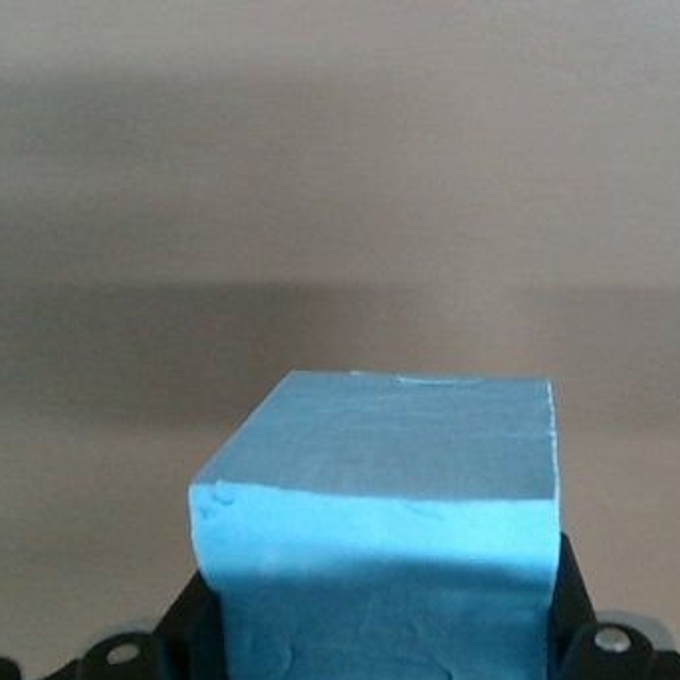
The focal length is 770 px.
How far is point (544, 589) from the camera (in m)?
0.122
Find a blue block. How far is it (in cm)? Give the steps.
Position in the image: (379, 534)
Edge pixels: (201, 566), (556, 566)
Size in the image = 556 - 201 = 355 px
Actual size ~ 5.8 cm
Distance = focal length * actual size / size in the image = 770 * 5.8 / 355 = 12.6 cm
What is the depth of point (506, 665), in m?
0.125
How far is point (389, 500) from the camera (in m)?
0.120
